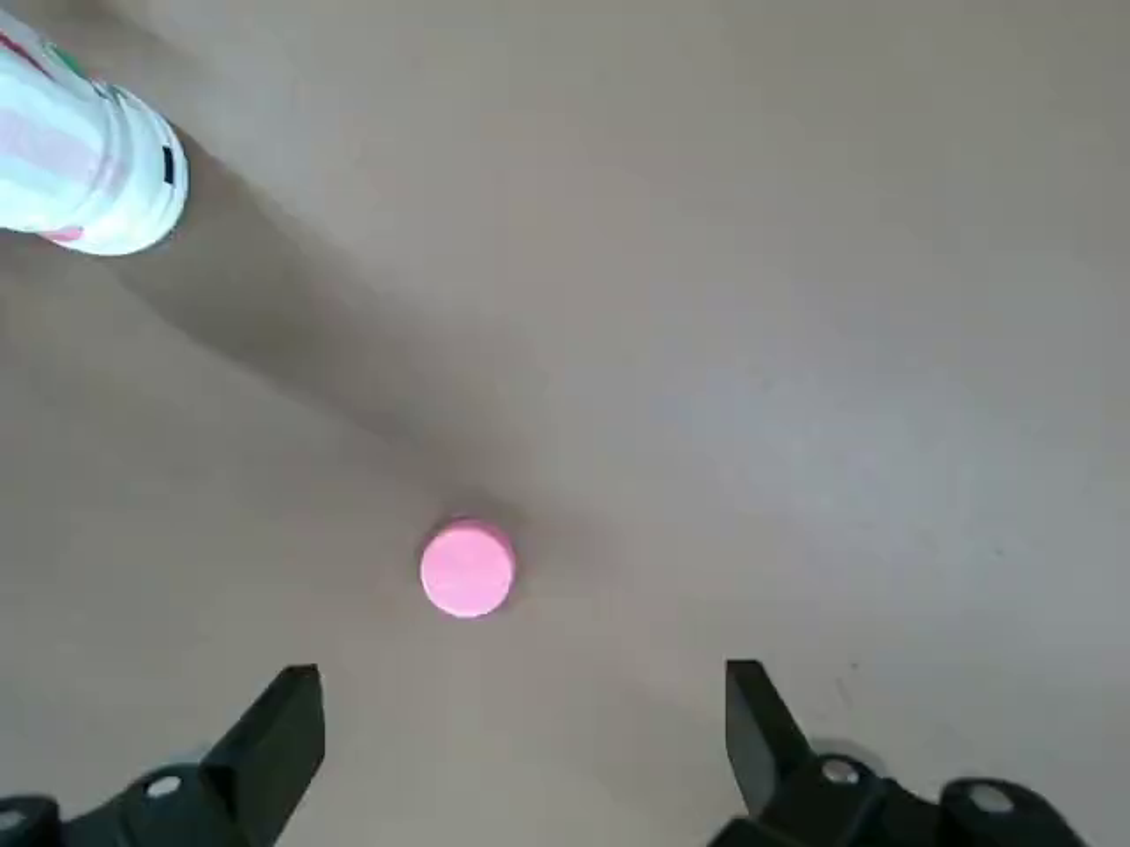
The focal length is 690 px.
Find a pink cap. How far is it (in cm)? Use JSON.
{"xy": [468, 570], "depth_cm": 29.0}
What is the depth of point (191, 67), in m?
0.280
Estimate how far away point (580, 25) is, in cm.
28.0
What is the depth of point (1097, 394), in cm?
29.6
